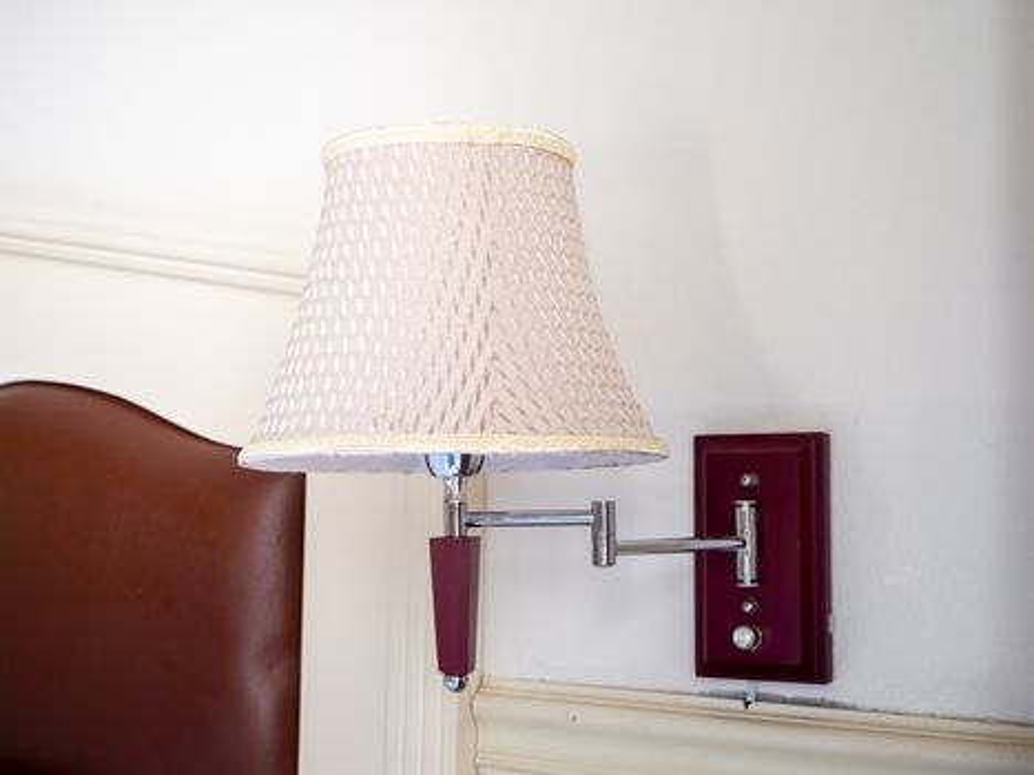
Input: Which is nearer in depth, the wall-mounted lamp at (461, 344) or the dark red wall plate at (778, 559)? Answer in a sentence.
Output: The closer one is the wall-mounted lamp.
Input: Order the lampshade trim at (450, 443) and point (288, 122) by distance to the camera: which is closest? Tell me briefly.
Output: Looks like the lampshade trim at (450, 443).
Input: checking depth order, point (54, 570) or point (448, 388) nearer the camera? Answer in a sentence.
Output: The closer one is point (448, 388).
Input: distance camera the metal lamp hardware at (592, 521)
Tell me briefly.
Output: 5.8ft from the camera.
